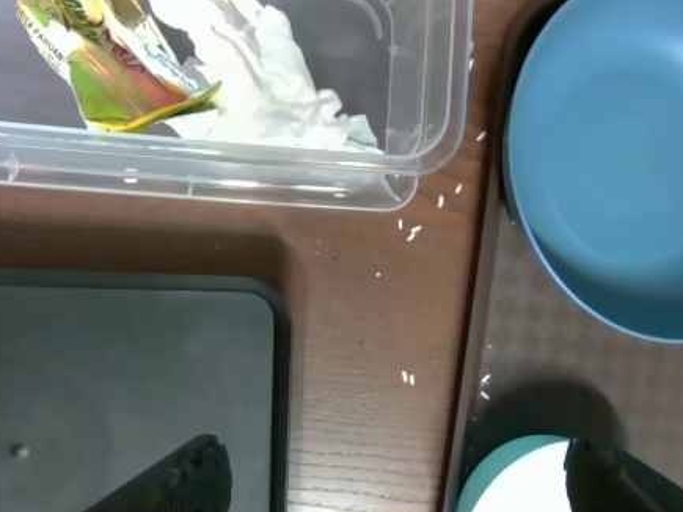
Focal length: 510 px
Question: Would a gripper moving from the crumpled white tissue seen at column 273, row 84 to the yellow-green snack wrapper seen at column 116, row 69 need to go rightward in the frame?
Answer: No

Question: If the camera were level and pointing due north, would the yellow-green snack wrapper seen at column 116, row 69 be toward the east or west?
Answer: West

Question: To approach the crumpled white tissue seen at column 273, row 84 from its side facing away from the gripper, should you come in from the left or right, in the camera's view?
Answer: Left

